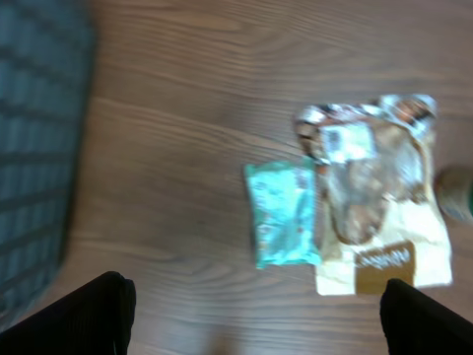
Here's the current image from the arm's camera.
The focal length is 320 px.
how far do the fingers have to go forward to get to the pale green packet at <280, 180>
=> Around 25.0 cm
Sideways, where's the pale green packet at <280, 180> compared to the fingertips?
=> Right: 2.7 cm
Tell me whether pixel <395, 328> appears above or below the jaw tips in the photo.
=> Below
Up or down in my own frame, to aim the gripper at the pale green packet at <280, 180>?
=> Down
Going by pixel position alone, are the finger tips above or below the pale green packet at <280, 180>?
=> Below
